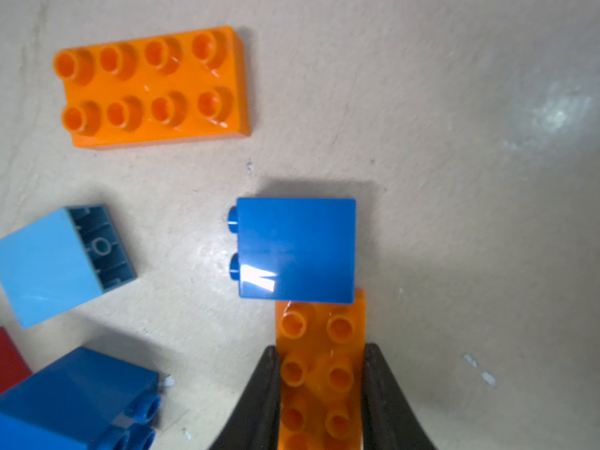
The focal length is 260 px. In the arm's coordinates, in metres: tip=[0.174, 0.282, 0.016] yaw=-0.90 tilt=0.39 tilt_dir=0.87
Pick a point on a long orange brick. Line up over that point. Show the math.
Long orange brick: pixel (319, 372)
Spot straight below the gripper: (322, 365)
Gap right in the picture ≈ 0.000 m
Gap up in the picture ≈ 0.003 m
Picture right, in the arm's axes = (cos(yaw), sin(yaw)) = (cos(-0.90), sin(-0.90)) = (0.622, -0.783)
Picture up, in the arm's axes = (-sin(yaw), cos(yaw)) = (0.783, 0.622)
Move = gap right × picture right + gap up × picture up = 0.000 × (0.622, -0.783) + 0.003 × (0.783, 0.622) = (0.002, 0.002) m
Target = tip + move = (0.174, 0.282) + (0.002, 0.002) = (0.176, 0.284) m
Distance to move = √(0.002² + 0.002²) = 0.003 m
Lined up before moving (within 0.02 m)? 0.003 < 0.02, so yes
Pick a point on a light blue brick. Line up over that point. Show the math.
Light blue brick: pixel (47, 264)
Spot straight below the gripper: (322, 365)
Gap right in the picture ≈ -0.100 m
Gap up in the picture ≈ 0.035 m
Picture right, in the arm's axes = (cos(yaw), sin(yaw)) = (cos(-0.90), sin(-0.90)) = (0.622, -0.783)
Picture up, in the arm's axes = (-sin(yaw), cos(yaw)) = (0.783, 0.622)
Move = gap right × picture right + gap up × picture up = -0.100 × (0.622, -0.783) + 0.035 × (0.783, 0.622) = (-0.035, 0.100) m
Target = tip + move = (0.174, 0.282) + (-0.035, 0.100) = (0.139, 0.382) m
Distance to move = √((-0.035)² + 0.100²) = 0.106 m
Lined up before moving (within 0.02 m)? 0.106 ≥ 0.02, so no
